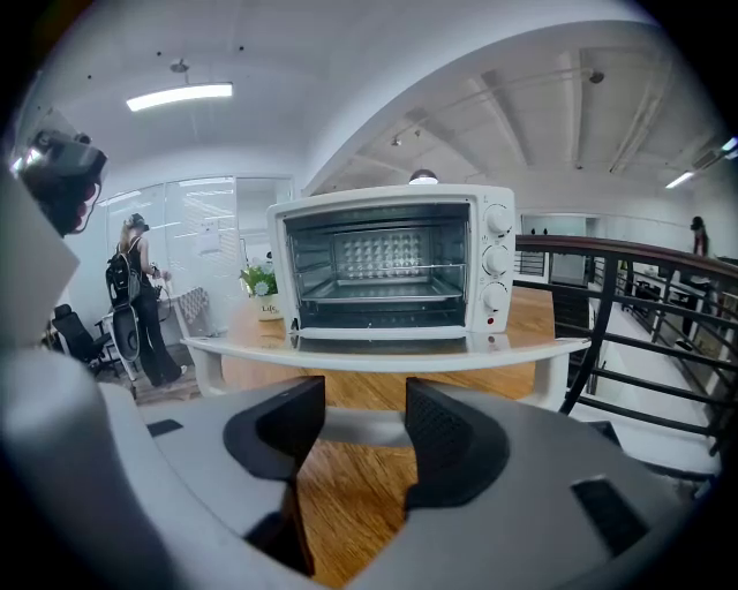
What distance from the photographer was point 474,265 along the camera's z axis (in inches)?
10.15

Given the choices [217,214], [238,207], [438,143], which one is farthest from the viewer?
[438,143]

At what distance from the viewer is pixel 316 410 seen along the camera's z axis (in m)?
0.09

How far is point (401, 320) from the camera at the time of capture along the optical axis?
33.2 cm

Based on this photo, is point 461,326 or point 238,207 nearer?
point 461,326

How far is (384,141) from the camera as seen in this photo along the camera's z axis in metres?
3.05

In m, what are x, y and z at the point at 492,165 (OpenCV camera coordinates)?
(3.340, -3.437, 3.469)

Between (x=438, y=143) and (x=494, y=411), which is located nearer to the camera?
(x=494, y=411)

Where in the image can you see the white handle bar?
(363, 429)

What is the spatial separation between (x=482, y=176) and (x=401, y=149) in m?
2.68

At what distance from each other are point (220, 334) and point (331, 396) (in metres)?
3.22

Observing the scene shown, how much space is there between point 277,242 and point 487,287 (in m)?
0.37

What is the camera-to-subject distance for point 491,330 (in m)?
0.28

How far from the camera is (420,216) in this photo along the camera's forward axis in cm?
30.0

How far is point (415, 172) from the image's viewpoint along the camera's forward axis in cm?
270.7

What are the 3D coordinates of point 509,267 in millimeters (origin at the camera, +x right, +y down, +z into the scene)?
(230, -41, 240)

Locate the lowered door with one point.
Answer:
(381, 352)

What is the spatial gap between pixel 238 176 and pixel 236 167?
16.5 cm

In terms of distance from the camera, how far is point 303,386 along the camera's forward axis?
0.08 metres
